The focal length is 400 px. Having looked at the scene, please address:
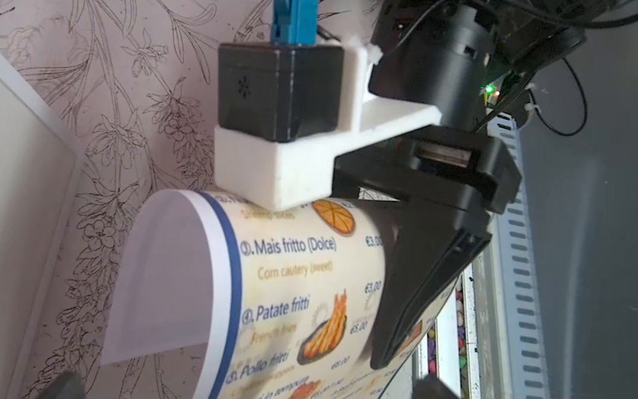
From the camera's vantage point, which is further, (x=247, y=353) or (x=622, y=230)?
(x=622, y=230)

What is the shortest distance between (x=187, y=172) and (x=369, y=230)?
0.19 m

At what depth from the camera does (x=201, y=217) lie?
10.9 cm

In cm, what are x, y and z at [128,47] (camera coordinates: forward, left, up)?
(31.7, 16.6, 12.4)

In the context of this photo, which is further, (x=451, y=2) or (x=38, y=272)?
(x=38, y=272)

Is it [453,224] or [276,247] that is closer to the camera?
[276,247]

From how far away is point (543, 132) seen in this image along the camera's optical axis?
0.47m

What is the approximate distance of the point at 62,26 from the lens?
298 millimetres

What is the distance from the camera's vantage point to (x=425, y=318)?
8.32 inches

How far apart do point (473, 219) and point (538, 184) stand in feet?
1.05

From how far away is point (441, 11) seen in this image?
0.619ft

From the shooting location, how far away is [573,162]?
0.48 m

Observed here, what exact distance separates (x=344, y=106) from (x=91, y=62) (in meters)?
0.28

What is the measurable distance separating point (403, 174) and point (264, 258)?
79 mm

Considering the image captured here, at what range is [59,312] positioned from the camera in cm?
25.6

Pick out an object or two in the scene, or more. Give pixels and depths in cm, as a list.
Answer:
- sheet (293,304): 12.9 cm

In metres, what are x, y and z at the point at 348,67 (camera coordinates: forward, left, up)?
(0.124, -0.008, 0.038)

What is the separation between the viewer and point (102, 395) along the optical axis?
0.834 ft
